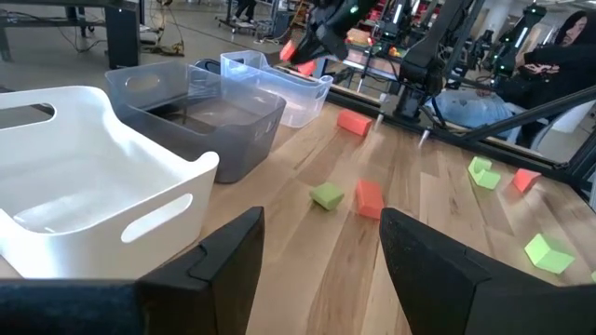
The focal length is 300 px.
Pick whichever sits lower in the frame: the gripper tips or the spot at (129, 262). The spot at (129, 262)
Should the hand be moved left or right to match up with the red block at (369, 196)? Right
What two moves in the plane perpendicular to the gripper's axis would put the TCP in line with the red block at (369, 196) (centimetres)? Right: 7.8 cm, then down: 11.0 cm
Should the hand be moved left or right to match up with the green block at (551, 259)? Right
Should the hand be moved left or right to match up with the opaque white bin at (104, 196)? Left
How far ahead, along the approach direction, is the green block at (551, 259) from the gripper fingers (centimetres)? Approx. 20.4 cm
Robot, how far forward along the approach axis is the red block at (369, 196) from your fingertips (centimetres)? Approx. 25.8 cm
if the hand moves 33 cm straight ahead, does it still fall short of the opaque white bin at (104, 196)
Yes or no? No
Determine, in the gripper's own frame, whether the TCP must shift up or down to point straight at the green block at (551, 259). Down
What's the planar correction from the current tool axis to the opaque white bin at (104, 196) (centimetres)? Left: 20.5 cm, then down: 7.1 cm
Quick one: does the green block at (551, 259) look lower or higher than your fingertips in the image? Lower
